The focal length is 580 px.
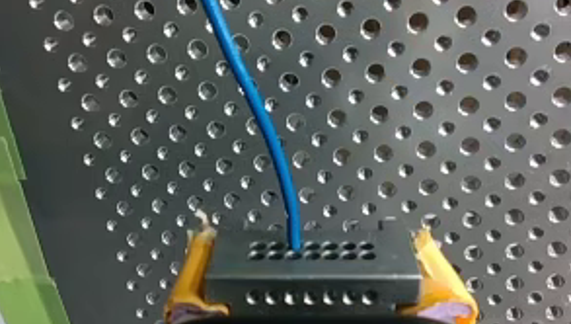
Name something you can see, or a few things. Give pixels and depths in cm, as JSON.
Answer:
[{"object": "black connector", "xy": [310, 282], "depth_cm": 11.0}]

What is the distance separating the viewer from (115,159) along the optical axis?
306mm

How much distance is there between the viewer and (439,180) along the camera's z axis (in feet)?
0.935

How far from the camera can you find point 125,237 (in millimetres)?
327

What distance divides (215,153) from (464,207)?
0.128 metres

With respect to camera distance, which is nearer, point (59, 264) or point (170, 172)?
point (170, 172)

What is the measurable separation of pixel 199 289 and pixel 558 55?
0.679 ft

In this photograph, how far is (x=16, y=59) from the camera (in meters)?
0.290

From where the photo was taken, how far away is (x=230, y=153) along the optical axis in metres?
0.295

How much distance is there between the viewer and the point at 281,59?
270 mm

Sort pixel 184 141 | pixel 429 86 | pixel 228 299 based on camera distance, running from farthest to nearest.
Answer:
pixel 184 141 → pixel 429 86 → pixel 228 299

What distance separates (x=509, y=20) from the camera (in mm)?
248

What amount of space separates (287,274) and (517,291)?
0.773 feet

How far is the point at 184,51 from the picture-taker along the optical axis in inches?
10.85

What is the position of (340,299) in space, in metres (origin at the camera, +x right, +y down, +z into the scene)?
(0.010, 0.026, 0.111)

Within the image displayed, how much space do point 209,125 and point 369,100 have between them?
79 mm

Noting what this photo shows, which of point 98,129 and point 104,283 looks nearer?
point 98,129

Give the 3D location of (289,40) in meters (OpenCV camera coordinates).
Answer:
(0.002, -0.056, 0.271)
